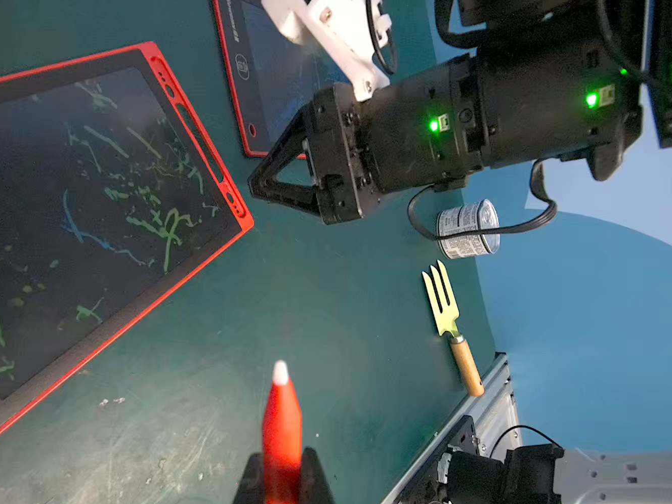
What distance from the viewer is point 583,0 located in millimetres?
139

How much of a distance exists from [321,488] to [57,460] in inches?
6.75

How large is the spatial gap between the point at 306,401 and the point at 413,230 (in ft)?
0.88

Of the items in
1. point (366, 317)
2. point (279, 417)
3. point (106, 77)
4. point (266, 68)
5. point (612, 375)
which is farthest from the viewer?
point (612, 375)

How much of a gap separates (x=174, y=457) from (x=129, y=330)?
0.273 ft

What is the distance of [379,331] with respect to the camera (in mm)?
392

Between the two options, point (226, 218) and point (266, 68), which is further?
point (266, 68)

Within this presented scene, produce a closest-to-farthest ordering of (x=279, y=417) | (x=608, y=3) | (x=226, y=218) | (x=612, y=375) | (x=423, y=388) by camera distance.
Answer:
(x=279, y=417) < (x=608, y=3) < (x=226, y=218) < (x=423, y=388) < (x=612, y=375)

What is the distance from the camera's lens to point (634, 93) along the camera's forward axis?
5.82 inches

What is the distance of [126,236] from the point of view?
0.20 meters

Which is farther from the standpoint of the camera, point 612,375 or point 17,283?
point 612,375

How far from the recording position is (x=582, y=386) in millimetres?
637

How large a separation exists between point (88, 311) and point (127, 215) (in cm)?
6.0

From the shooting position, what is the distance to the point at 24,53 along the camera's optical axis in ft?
0.55

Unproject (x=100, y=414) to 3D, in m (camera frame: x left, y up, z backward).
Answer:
(0.135, -0.088, -0.173)

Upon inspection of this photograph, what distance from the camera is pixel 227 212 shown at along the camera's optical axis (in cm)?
25.6

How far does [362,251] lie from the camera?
1.266 feet

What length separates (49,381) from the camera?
0.513 ft

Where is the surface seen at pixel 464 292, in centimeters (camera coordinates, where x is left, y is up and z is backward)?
(-19.8, -6.3, -58.2)

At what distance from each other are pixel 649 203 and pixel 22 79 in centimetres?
71.5

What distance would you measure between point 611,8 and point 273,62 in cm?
24.9

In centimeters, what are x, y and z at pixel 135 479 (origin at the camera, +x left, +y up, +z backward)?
(12.0, -12.8, -18.3)

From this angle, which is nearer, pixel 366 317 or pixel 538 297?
pixel 366 317
